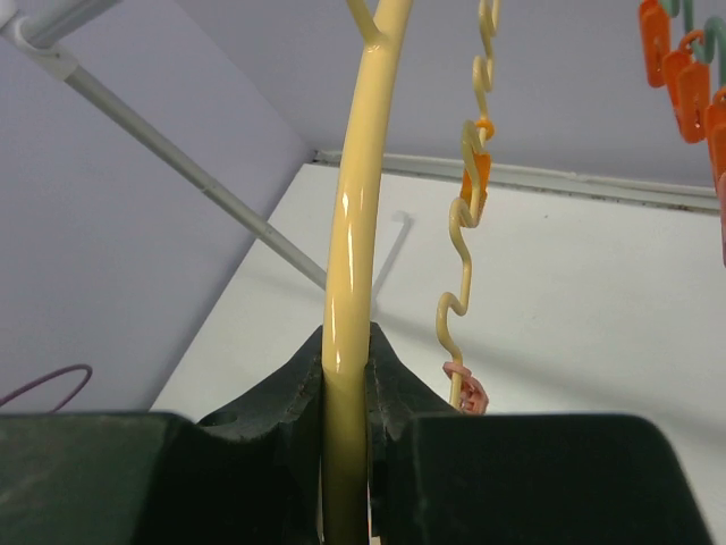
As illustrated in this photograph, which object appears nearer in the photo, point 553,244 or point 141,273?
point 553,244

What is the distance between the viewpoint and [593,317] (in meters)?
0.560

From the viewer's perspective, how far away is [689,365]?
485 millimetres

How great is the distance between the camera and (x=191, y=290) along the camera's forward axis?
95.6cm

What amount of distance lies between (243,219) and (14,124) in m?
0.449

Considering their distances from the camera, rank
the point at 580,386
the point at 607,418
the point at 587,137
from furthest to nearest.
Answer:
the point at 587,137
the point at 580,386
the point at 607,418

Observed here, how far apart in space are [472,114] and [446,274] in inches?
9.79

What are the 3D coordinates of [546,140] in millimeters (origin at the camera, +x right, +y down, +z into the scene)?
(264, -198, 650)

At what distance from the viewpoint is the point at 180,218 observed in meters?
0.902

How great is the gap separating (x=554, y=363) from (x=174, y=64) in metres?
0.816

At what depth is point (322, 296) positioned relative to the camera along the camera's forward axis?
0.815 metres

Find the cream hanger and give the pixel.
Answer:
(355,227)

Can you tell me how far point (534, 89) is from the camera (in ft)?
1.895

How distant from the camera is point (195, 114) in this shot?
2.856 ft

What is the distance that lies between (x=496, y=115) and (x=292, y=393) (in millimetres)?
661

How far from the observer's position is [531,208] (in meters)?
0.681

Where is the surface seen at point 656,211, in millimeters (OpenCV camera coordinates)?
(381, -84, 580)

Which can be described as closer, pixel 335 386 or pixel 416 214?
pixel 335 386
